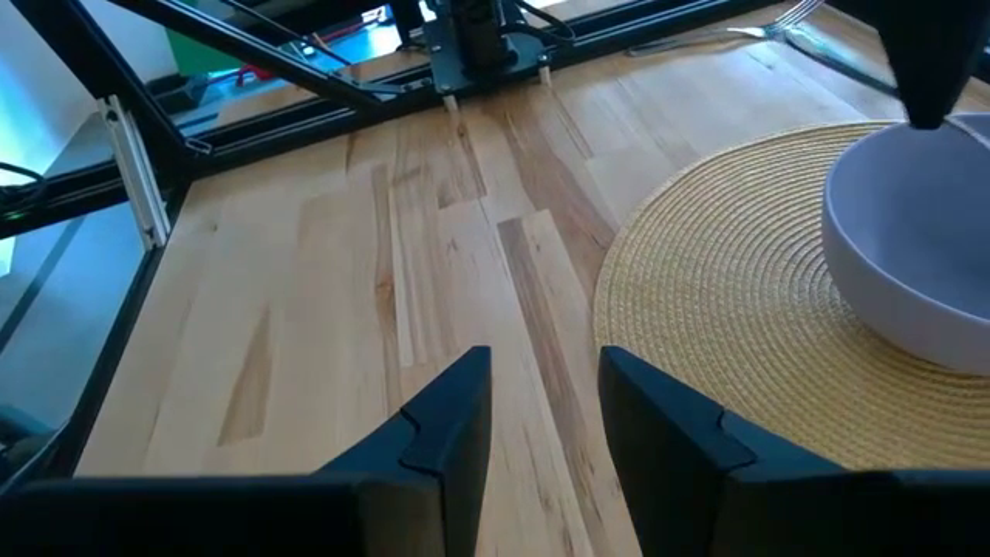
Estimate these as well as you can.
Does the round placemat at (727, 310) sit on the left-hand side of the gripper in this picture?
no
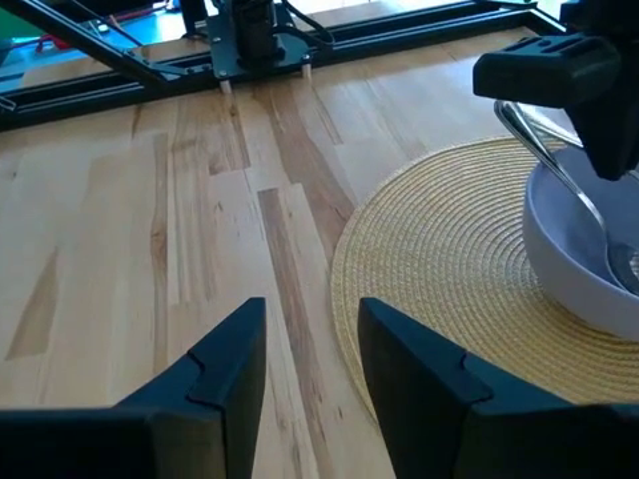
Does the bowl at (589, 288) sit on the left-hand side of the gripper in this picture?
no
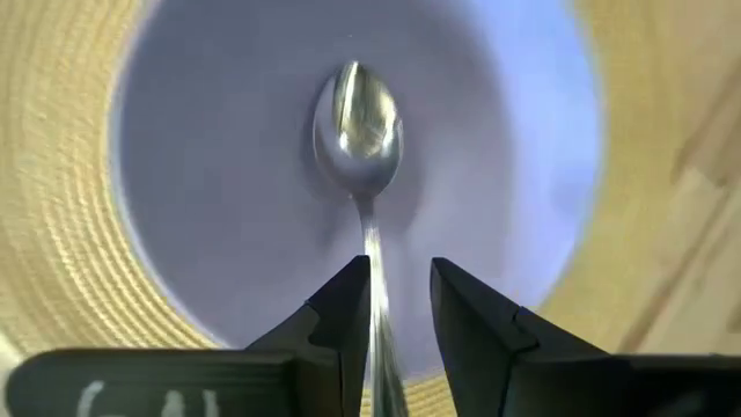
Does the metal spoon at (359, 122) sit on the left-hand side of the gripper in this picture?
yes
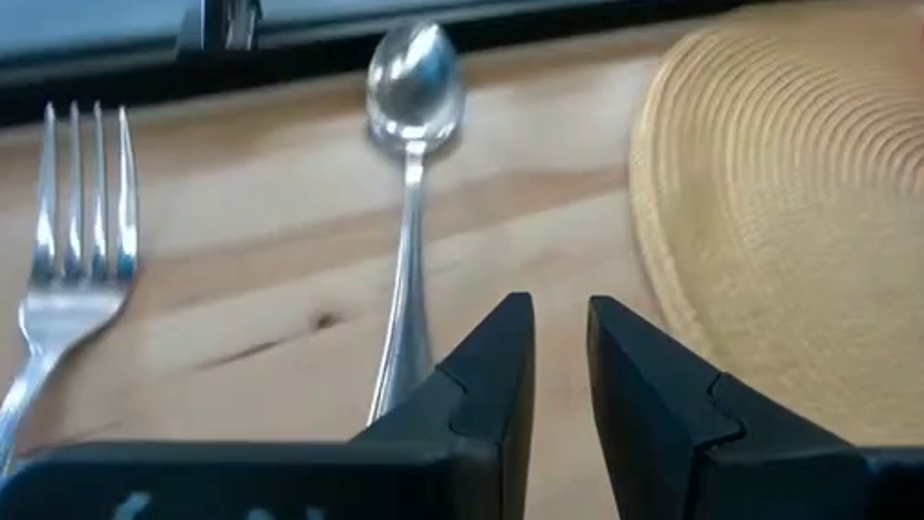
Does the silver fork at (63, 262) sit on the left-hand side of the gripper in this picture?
yes
